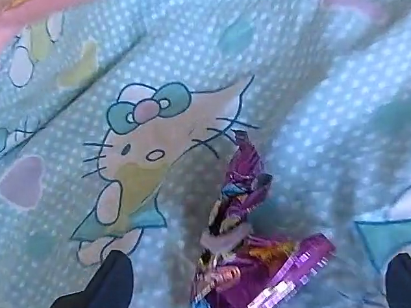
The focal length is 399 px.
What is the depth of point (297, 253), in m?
0.140
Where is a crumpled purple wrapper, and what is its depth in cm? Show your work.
Location: (243, 269)
Endpoints: (203, 233), (319, 269)
Size in the image = √((319 − 203)² + (269 − 233)²) = 121 px
Actual size ≈ 4.5 cm
Distance = focal length × actual size ÷ size in the image = 399 × 4.5 ÷ 121 = 14.8 cm
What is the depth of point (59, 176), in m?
0.226
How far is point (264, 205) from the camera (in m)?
0.171
